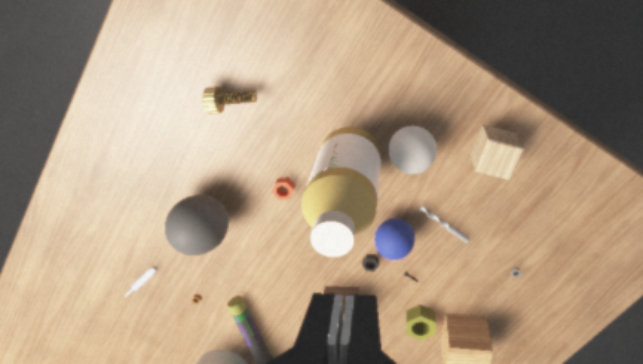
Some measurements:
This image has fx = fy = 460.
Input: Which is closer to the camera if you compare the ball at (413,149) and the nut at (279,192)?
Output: Going with the ball.
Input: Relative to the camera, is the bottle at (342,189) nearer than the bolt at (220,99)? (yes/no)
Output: yes
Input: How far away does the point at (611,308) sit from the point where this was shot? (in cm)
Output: Approximately 48cm.
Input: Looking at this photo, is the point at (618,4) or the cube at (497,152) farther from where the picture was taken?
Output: The point at (618,4) is further.
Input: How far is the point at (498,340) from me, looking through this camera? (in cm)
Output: 53cm.
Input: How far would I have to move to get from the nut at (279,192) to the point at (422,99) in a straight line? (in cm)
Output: 17cm or so.
